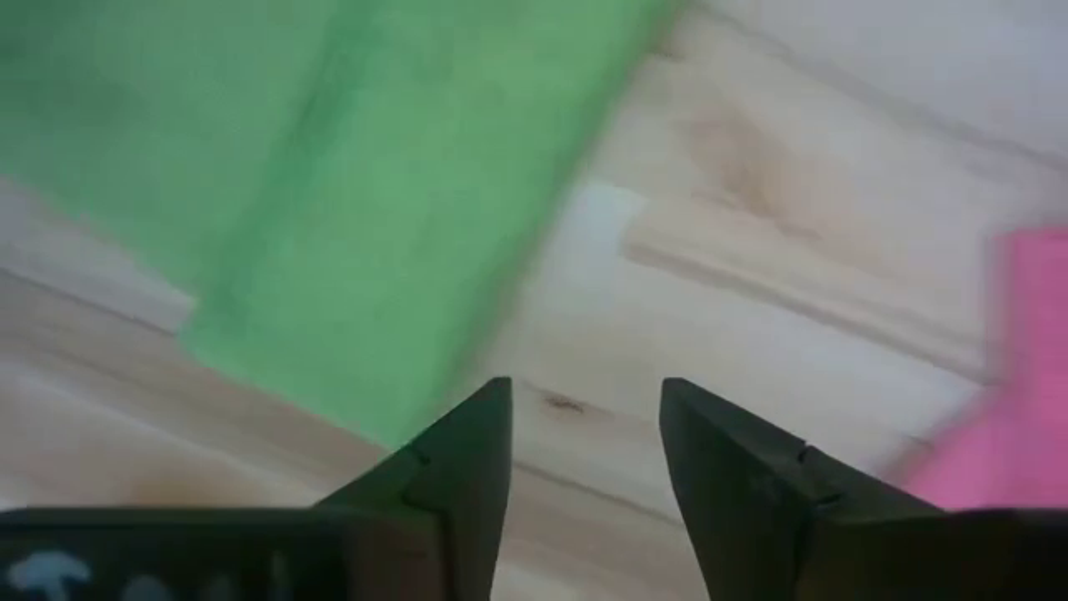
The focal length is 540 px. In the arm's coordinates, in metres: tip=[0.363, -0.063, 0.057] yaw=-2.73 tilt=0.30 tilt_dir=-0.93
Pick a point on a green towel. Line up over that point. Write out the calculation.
Green towel: at (321, 149)
Where the gripper would land: (583, 347)
Offset right in the image: about -0.087 m
Offset up in the image: about 0.065 m
Image right, in the arm's axes = (cos(yaw), sin(yaw)) = (cos(-2.73), sin(-2.73)) = (-0.916, -0.400)
Image up, in the arm's axes = (-sin(yaw), cos(yaw)) = (0.400, -0.916)
Move = offset right * image right + offset up * image up = -0.087 * (-0.916, -0.400) + 0.065 * (0.400, -0.916) = (0.106, -0.025) m
New position = tip + move = (0.363, -0.063) + (0.106, -0.025) = (0.469, -0.088) m
Distance to move = sqrt(0.106^2 + (-0.025)^2) = 0.109 m
Lined up before moving (within 0.02 m)? 0.109 >= 0.02, so no
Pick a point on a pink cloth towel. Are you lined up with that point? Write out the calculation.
Pink cloth towel: at (995, 466)
Where the gripper would land: (583, 347)
Offset right in the image: about 0.129 m
Offset up in the image: about -0.035 m
Image right, in the arm's axes = (cos(yaw), sin(yaw)) = (cos(-2.73), sin(-2.73)) = (-0.916, -0.400)
Image up, in the arm's axes = (-sin(yaw), cos(yaw)) = (0.400, -0.916)
Move = offset right * image right + offset up * image up = 0.129 * (-0.916, -0.400) + (-0.035) * (0.400, -0.916) = (-0.132, -0.020) m
New position = tip + move = (0.363, -0.063) + (-0.132, -0.020) = (0.231, -0.083) m
Distance to move = sqrt((-0.132)^2 + (-0.020)^2) = 0.134 m
Lined up (within 0.02 m)? 0.134 >= 0.02, so no
